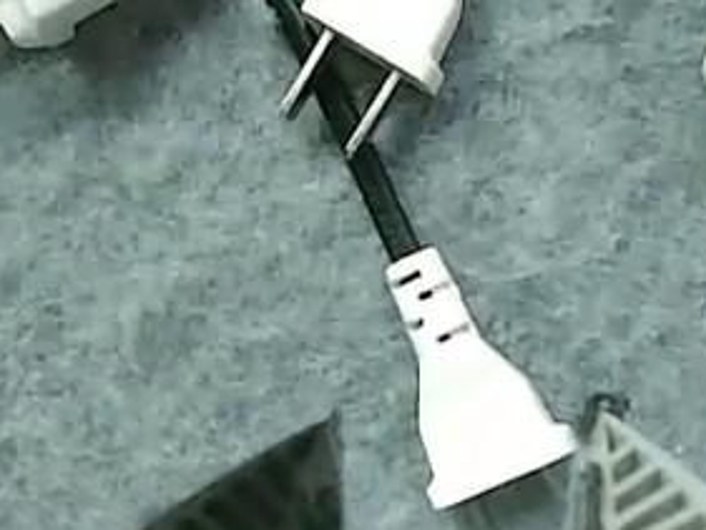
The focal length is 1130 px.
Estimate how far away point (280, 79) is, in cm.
18.9
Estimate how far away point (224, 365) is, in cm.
19.2
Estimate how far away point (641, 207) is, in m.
0.177
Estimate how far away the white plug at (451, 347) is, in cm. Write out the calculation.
Physical span ≈ 3.8 cm
Endpoints: (413, 255), (508, 483)
Span in the image = √((508 − 413)² + (483 − 255)²) = 247 px
Depth = focal length × physical span ÷ span in the image = 1130 × 3.8 ÷ 247 = 17.4 cm
